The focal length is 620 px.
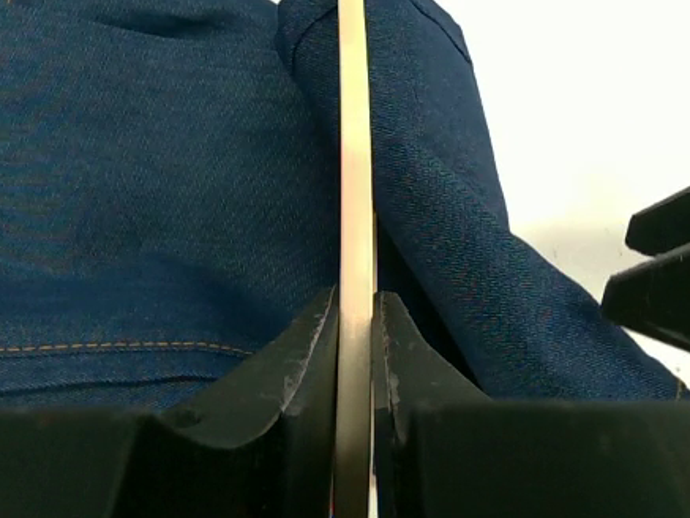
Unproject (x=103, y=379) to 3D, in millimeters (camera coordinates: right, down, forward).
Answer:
(-81, 40, 213)

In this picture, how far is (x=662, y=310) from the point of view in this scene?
16.3 cm

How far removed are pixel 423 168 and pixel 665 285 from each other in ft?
0.250

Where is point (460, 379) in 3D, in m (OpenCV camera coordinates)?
(0.017, 0.018, 0.091)

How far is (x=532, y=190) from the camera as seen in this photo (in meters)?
0.368

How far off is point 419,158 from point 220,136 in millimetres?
122

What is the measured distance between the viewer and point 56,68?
262mm

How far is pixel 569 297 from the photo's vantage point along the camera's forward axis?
0.185 m

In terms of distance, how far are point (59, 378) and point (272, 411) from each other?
6.18 inches

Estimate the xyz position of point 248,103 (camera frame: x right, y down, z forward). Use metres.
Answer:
(-0.044, -0.072, 0.286)

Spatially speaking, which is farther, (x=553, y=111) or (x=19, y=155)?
(x=553, y=111)

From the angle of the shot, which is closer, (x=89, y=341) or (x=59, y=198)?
(x=89, y=341)

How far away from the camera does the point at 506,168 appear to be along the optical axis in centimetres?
36.4

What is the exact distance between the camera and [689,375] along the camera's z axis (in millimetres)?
372

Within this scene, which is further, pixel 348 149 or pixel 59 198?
pixel 59 198

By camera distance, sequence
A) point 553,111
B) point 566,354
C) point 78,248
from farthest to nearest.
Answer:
point 553,111
point 78,248
point 566,354

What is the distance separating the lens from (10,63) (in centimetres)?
25.6

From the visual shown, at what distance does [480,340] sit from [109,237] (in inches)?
6.14

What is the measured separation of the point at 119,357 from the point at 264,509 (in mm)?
170

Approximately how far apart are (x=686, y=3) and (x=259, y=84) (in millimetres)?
404

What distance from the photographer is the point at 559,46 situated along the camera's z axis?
41.4 centimetres

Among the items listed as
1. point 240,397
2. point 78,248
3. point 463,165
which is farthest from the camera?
point 78,248

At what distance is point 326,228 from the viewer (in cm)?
28.6
